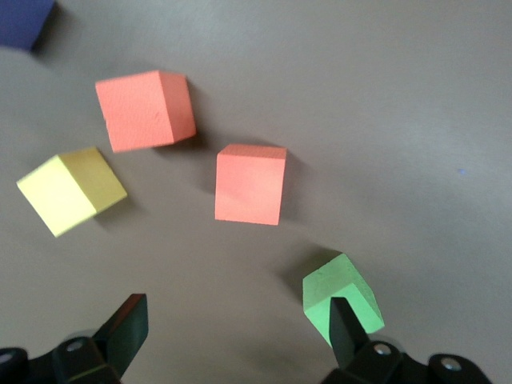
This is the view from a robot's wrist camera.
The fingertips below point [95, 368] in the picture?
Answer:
no
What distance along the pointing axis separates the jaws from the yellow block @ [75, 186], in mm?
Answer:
138
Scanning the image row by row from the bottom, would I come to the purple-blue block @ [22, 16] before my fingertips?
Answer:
no
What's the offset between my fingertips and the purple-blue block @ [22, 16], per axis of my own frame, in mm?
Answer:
left by 209, up by 217 and forward by 142
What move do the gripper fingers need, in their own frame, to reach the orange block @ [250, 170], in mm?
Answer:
right by 3, up by 75 and forward by 115
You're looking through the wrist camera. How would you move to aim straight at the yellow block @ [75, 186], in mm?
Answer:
left by 166 and up by 59
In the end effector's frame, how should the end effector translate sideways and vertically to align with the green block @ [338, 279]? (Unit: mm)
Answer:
right by 92 and down by 36
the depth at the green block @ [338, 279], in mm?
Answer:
314
